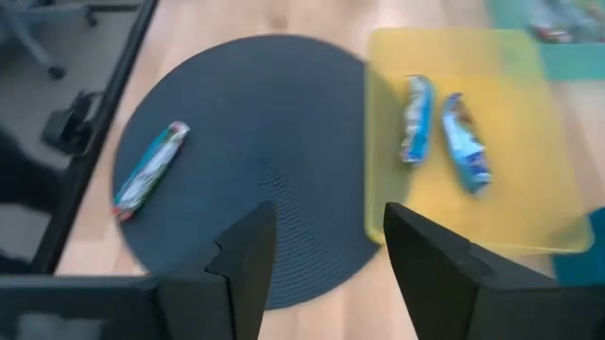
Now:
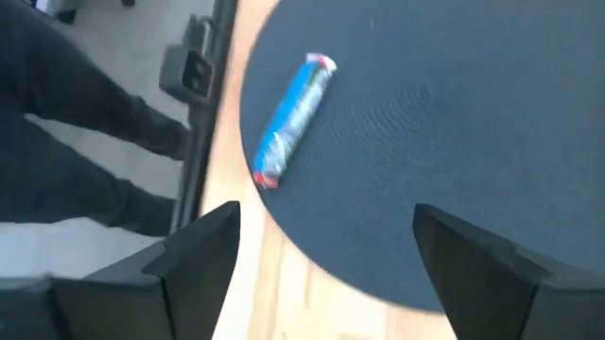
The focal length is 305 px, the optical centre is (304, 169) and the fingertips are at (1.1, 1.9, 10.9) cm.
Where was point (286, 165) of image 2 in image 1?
[143, 203]
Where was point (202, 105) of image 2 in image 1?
[80, 157]
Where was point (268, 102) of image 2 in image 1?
[137, 155]
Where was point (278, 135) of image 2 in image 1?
[136, 178]
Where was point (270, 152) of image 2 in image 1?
[128, 190]
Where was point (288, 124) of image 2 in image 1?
[145, 169]
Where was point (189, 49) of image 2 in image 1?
[71, 114]
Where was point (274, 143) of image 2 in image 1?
[133, 183]
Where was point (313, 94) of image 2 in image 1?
[168, 148]
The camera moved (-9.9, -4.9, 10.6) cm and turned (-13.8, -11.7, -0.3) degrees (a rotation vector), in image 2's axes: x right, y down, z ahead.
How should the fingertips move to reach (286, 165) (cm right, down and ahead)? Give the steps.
Match in image 1: (143, 203)
Lens distortion: small
Corrected for the turn = (143, 203) rotated by (13.8, 11.7, 0.3) degrees = (216, 129)
Parallax in x = 216 − 286 = -70 px
Pixels from centre = 216 − 304 = -88 px
Depth = (focal length × move right − pixels from centre × move ahead) / parallax = (305 × (-9.9) − (-88) × 10.6) / (-70) = (-3019.5 − (-932.8)) / (-70) = -2086.7 / (-70) = 29.8 cm
Right of the camera = (x − centre x) × depth / focal length = (286 − 304) × 29.8 / 305 = -1.8 cm
Down from the camera = (y − centre y) × depth / focal length = (165 − 169) × 29.8 / 305 = -0.4 cm
Offset = (right, down, depth) − fingertips = (-1.8, -0.4, 29.8) − (1.1, 1.9, 10.9) = (-2.9, -2.3, 18.9) cm
Between the fingers? no
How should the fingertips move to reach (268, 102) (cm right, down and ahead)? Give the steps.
Match in image 1: (137, 155)
Lens distortion: small
Corrected for the turn = (137, 155) rotated by (13.8, 11.7, 0.3) degrees = (206, 83)
Parallax in x = 206 − 268 = -62 px
Pixels from centre = 206 − 304 = -98 px
Depth = (focal length × move right − pixels from centre × move ahead) / parallax = (305 × (-9.9) − (-98) × 10.6) / (-62) = (-3019.5 − (-1038.8)) / (-62) = -1980.7 / (-62) = 31.9 cm
Right of the camera = (x − centre x) × depth / focal length = (268 − 304) × 31.9 / 305 = -3.8 cm
Down from the camera = (y − centre y) × depth / focal length = (102 − 169) × 31.9 / 305 = -7.0 cm
Offset = (right, down, depth) − fingertips = (-3.8, -7.0, 31.9) − (1.1, 1.9, 10.9) = (-4.9, -8.9, 21.0) cm
Between the fingers? no
